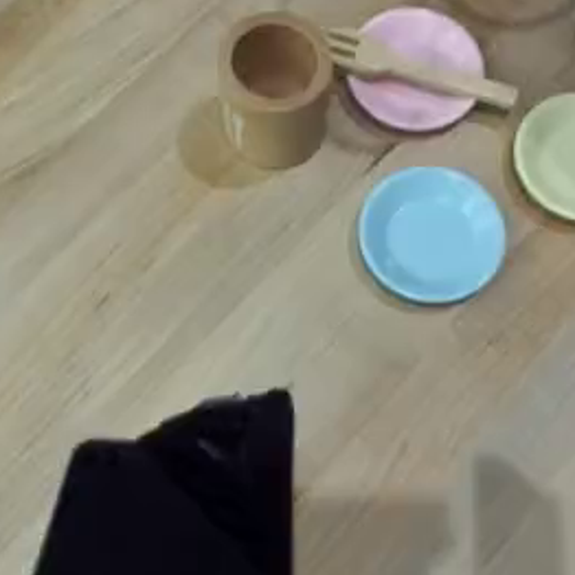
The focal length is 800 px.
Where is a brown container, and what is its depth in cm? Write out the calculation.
Location: (275, 64)
Edge pixels: (275, 14), (275, 167)
Size in the image = 167 - 14 = 153 px
Physical size: about 7.7 cm
Depth = focal length * physical size / size in the image = 800 * 7.7 / 153 = 40.3 cm
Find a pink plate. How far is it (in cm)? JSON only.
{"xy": [422, 34], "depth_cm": 46.3}
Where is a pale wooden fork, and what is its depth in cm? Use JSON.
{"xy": [363, 55], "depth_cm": 44.8}
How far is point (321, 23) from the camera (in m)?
0.474
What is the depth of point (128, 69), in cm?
46.0
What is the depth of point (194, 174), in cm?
44.4
